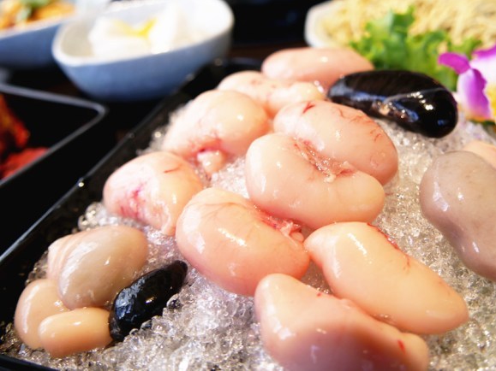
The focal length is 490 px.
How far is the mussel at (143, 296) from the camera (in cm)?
14.9
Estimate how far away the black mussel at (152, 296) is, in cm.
14.9
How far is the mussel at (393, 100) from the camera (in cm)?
20.9
